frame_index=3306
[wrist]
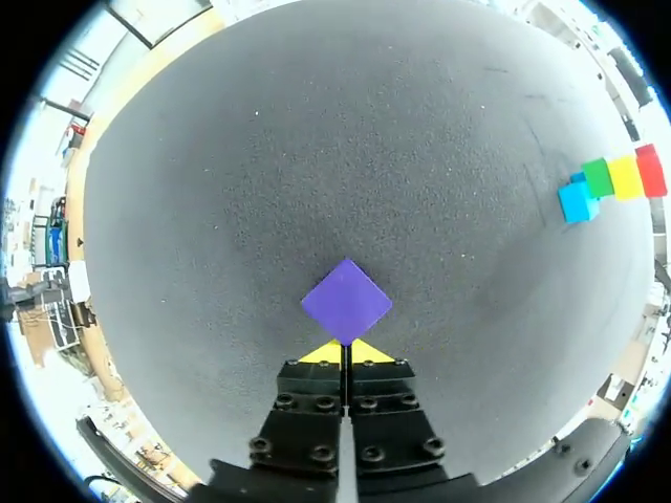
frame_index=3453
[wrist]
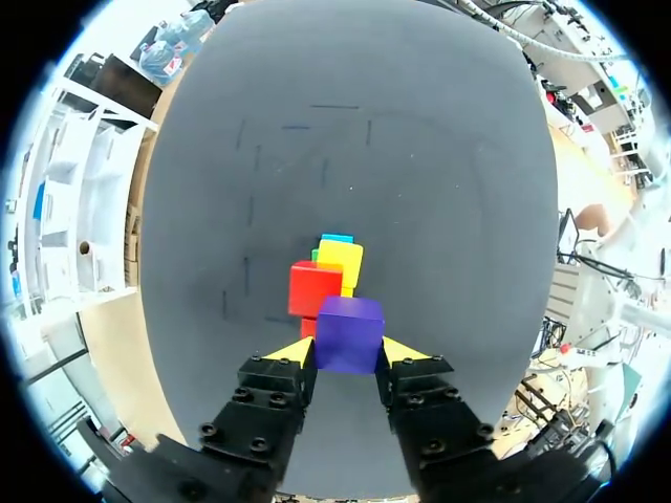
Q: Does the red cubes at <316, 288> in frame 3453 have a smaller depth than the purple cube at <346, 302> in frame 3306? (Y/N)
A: N
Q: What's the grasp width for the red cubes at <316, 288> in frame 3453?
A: roughly 30 mm
